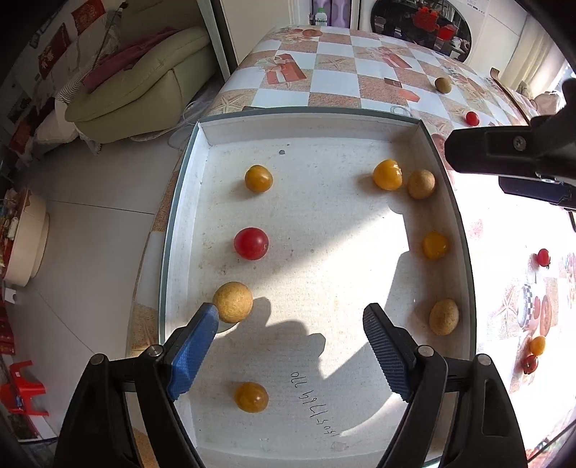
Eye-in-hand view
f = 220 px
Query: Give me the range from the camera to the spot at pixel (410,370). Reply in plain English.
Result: From where the picture was taken, the spot at pixel (410,370) is about 63 mm away.
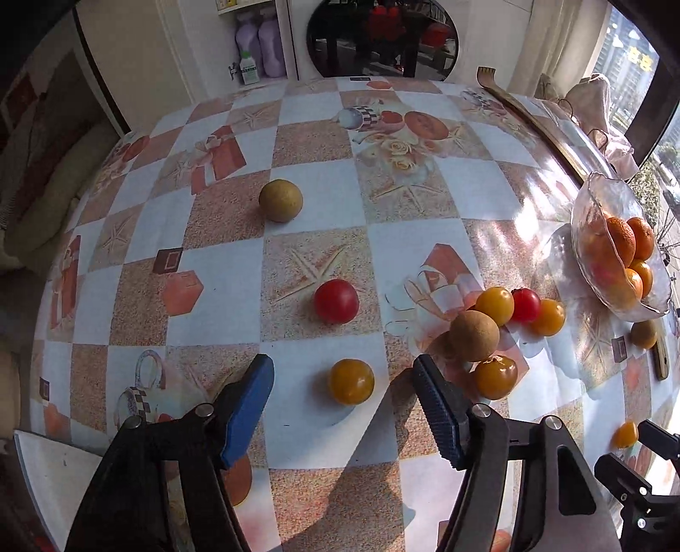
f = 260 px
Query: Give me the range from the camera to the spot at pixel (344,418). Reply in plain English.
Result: From where the picture was taken, the spot at pixel (344,418) is about 115 mm away.
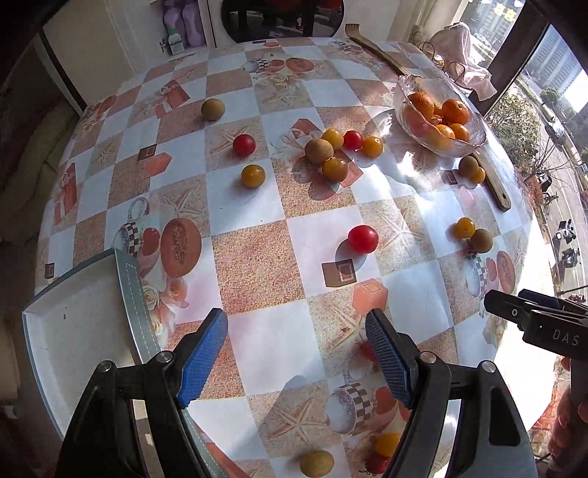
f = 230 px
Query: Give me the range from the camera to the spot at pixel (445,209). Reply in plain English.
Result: From where the picture was taken, the spot at pixel (445,209) is about 198 mm away.
